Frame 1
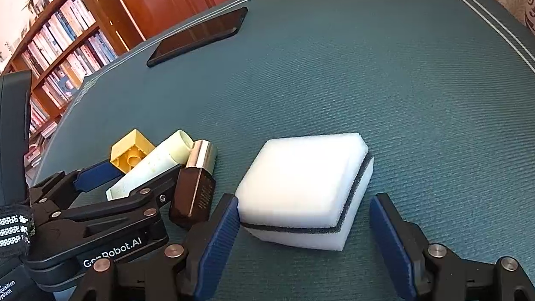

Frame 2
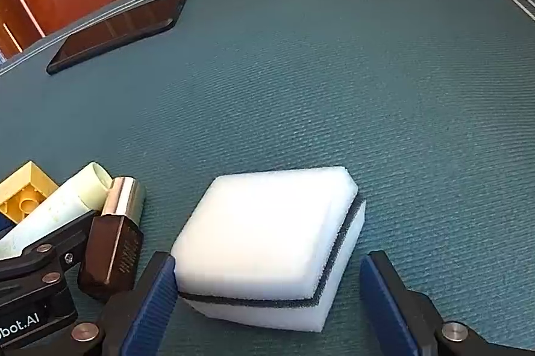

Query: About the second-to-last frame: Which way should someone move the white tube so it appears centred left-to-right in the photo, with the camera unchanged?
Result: right
